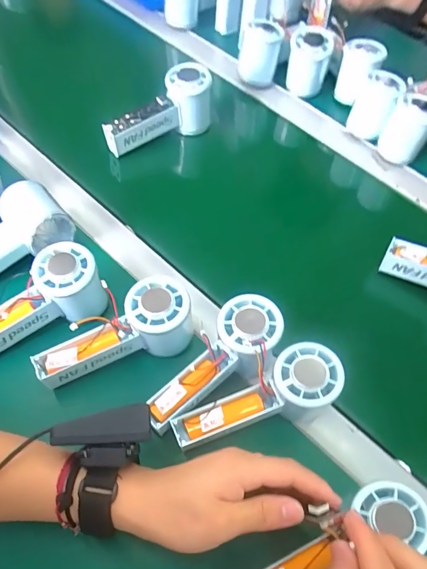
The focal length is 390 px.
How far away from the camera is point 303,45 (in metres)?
0.657

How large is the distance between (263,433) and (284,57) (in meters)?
0.601

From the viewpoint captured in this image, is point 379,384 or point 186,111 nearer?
point 186,111

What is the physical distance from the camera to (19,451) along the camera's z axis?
0.829ft

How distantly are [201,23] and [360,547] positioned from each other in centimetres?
84.7

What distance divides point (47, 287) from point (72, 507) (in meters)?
0.200

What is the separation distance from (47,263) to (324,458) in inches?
12.10

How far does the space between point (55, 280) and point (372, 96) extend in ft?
1.609

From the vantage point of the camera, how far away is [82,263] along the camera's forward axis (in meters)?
0.384

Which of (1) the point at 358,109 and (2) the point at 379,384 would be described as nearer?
(1) the point at 358,109

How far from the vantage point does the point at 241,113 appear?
74.4 centimetres

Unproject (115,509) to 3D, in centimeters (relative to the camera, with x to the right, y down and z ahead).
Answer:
(-6.9, 15.8, 23.8)

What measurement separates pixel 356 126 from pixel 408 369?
412mm

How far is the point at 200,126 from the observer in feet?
2.069

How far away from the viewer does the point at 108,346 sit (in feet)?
1.157

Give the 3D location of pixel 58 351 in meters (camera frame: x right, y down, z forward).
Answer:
(-0.140, 0.067, 0.348)

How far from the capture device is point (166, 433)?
33.3cm

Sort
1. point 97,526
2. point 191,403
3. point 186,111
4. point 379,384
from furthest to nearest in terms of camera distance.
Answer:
point 379,384
point 186,111
point 191,403
point 97,526

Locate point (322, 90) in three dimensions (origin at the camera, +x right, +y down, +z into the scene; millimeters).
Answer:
(161, -260, 701)

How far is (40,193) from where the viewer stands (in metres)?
0.443

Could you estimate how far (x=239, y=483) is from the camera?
23.8 centimetres

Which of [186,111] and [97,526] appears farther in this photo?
[186,111]

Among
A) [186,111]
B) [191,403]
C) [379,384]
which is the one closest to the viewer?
[191,403]
